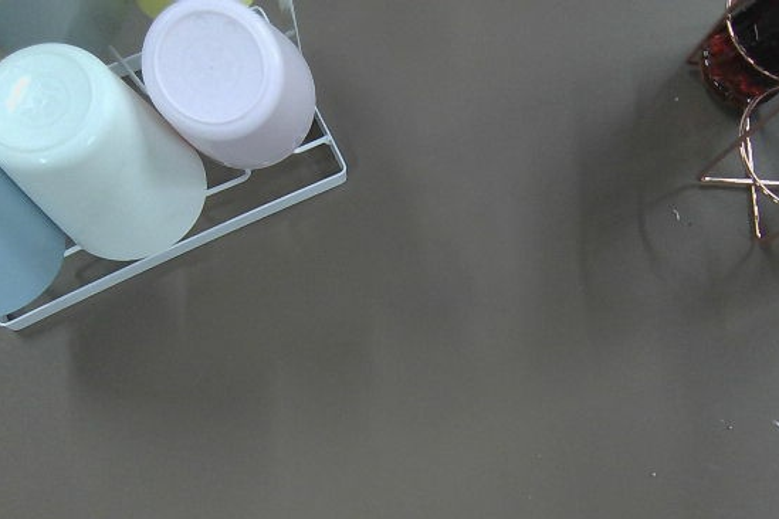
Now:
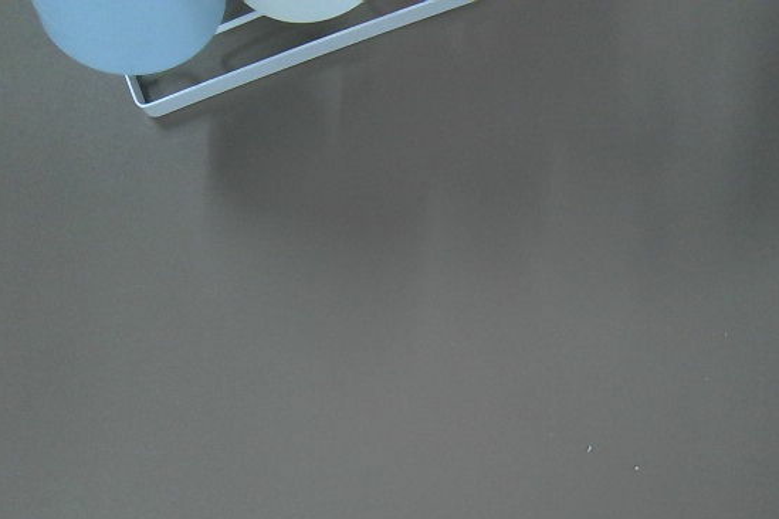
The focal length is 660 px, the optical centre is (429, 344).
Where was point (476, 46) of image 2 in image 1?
[299, 240]
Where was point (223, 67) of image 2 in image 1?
[78, 279]
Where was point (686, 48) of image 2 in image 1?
[473, 224]
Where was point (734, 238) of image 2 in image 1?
[534, 374]
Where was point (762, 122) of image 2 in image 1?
[543, 277]
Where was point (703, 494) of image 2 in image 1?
out of view
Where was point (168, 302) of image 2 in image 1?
[38, 495]
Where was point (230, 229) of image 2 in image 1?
[93, 420]
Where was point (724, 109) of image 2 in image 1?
[510, 270]
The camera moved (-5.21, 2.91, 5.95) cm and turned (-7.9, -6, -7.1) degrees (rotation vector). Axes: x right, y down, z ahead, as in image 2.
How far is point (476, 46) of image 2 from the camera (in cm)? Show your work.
Match in image 1: (299, 240)
Lens distortion: small
Corrected for the turn = (299, 240) rotated by (7.9, 6, 7.1) degrees = (386, 135)
Shift in x = 386 - 476 = -90 px
Pixels from centre = 386 - 429 = -43 px
Depth = (focal length * move right - pixels from centre * move ahead) / shift = (660 * (-5.21) - (-43) * 5.95) / (-90) = (-3438.6 - (-255.85)) / (-90) = -3182.75 / (-90) = 35.4 cm
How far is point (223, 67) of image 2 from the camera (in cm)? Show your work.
Match in image 1: (78, 279)
Lens distortion: small
Corrected for the turn = (78, 279) rotated by (7.9, 6, 7.1) degrees = (170, 153)
Shift in y = 153 - 67 = 86 px
Pixels from centre = 153 - 344 = -191 px
Depth = (focal length * move down - pixels from centre * move ahead) / shift = (660 * 2.91 - (-191) * 5.95) / 86 = (1920.6 - (-1136.45)) / 86 = 3057.05 / 86 = 35.5 cm
